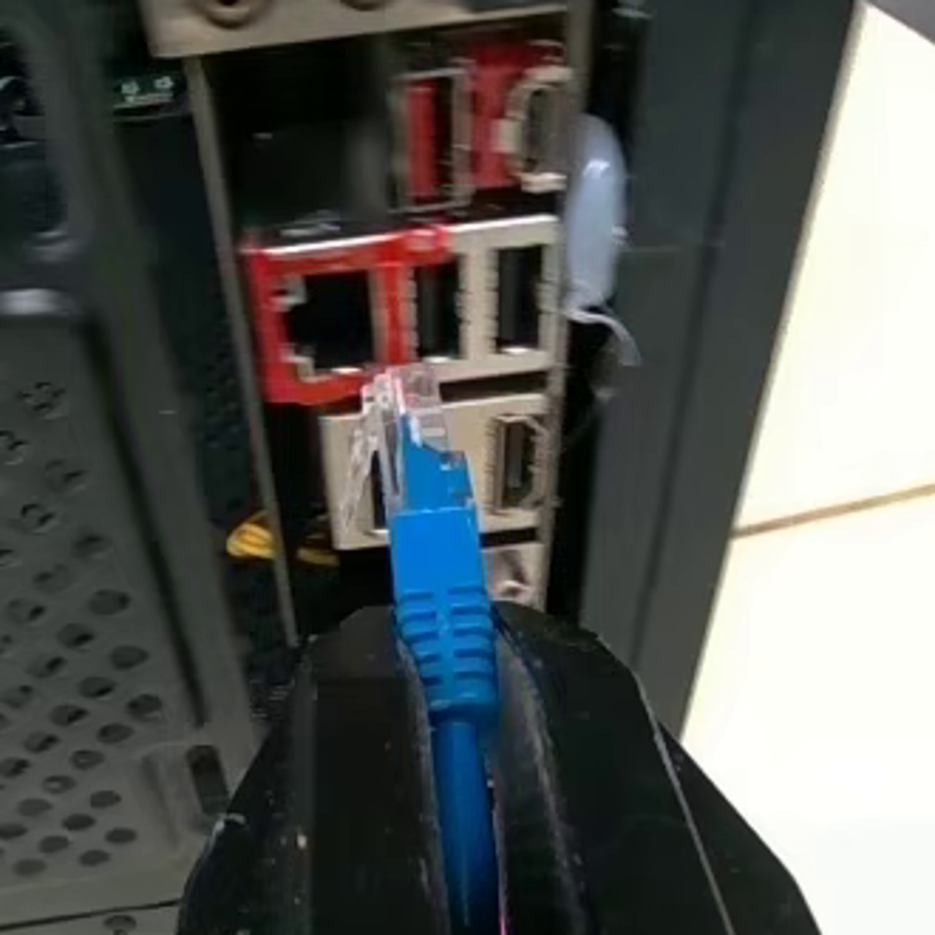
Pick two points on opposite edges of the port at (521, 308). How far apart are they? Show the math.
Actual size ≈ 1.2 cm
Edges: (521, 247), (521, 349)
Apparent size = 349 − 247 = 102 px
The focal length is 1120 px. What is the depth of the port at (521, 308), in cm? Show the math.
Distance = focal length × actual size / apparent size = 1120 × 1.2 / 102 = 13.2 cm
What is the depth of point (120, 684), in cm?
15.5
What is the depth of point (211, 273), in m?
0.120
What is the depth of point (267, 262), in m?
0.119
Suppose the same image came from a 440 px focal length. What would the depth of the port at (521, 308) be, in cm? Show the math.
Distance = focal length × actual size / apparent size = 440 × 1.2 / 102 = 5.2 cm
